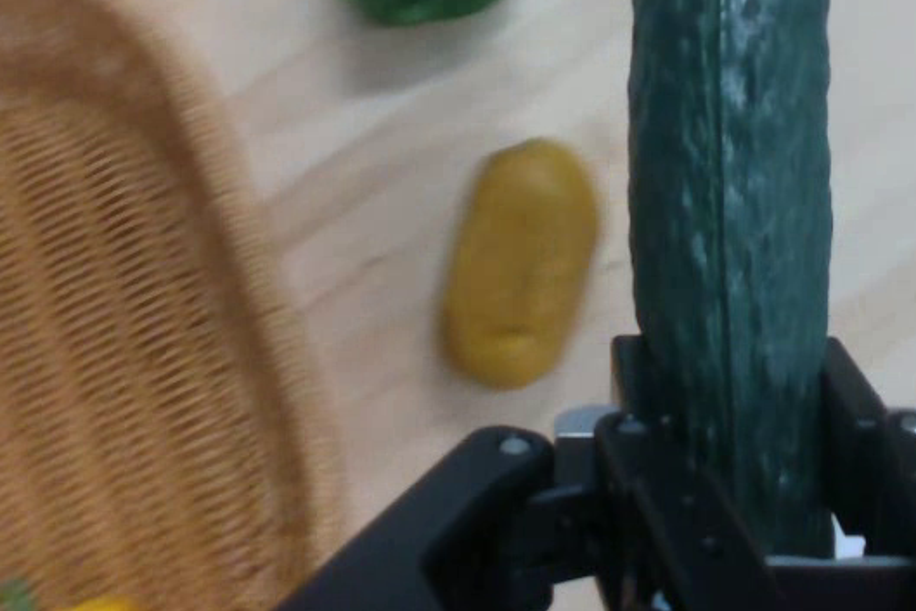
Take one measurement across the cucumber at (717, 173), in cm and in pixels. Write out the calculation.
True size ≈ 3.0 cm
Endpoints: (631, 173), (828, 173)
Size in the image = 828 - 631 = 197 px
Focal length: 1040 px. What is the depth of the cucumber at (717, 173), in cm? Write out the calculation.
Distance = focal length · true size / size in the image = 1040 · 3.0 / 197 = 15.8 cm
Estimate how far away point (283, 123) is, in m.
0.44
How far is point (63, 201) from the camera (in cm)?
43.3
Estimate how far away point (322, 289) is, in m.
0.42
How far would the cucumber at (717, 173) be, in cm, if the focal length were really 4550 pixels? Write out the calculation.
Distance = focal length · true size / size in the image = 4550 · 3.0 / 197 = 69.3 cm
